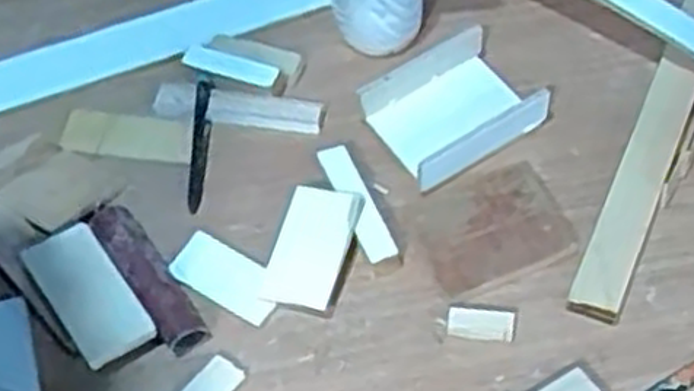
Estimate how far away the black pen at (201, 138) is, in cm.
62.7
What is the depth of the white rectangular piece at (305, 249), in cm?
58.8
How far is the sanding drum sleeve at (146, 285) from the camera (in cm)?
57.0
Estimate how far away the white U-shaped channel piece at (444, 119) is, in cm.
64.0
